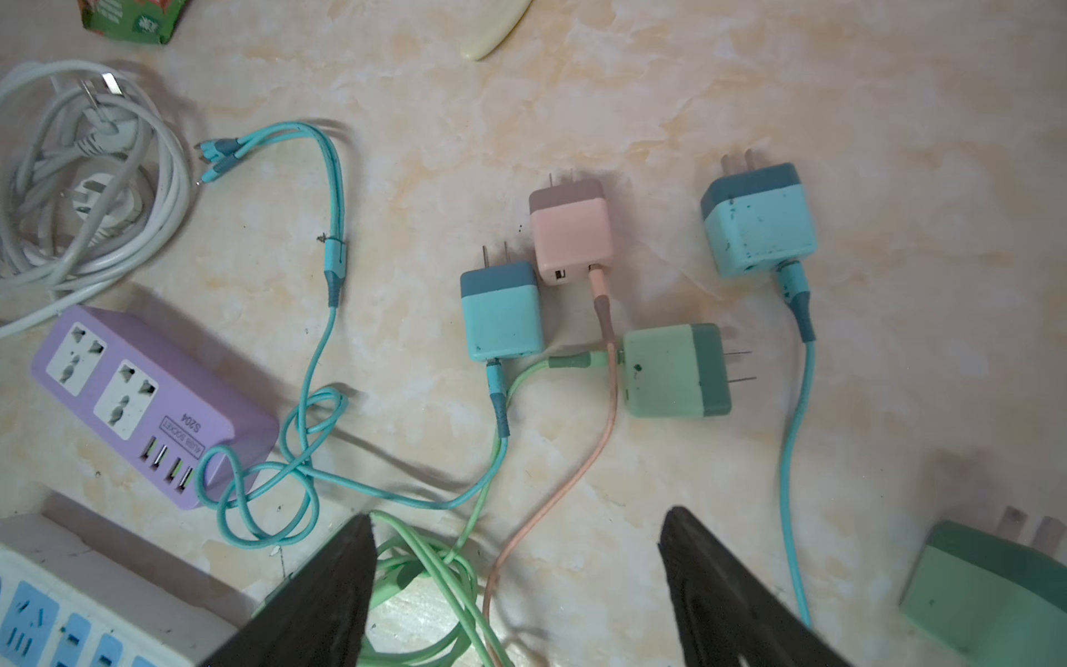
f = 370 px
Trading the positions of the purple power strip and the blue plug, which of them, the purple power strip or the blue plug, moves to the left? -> the blue plug
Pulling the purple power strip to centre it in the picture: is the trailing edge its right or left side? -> left
